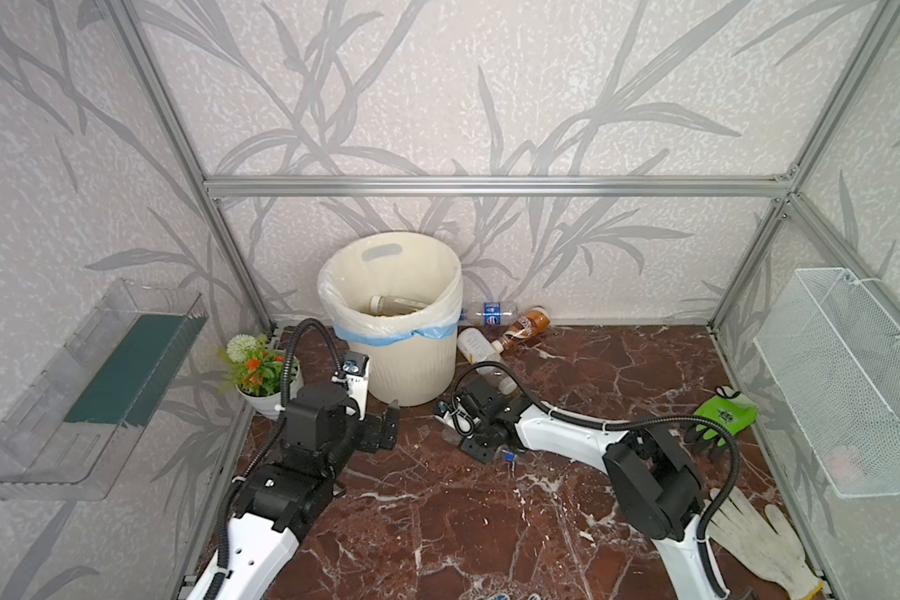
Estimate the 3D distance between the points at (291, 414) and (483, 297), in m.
0.772
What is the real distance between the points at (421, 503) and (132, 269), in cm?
65.6
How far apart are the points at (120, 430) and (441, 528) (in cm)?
53.9
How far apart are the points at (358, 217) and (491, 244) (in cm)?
30.8
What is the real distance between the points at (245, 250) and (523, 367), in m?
0.710
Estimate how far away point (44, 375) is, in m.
0.627
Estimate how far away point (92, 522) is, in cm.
71.3
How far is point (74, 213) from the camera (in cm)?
68.4
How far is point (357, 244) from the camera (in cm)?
98.5
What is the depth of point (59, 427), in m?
0.655
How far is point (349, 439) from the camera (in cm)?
62.3
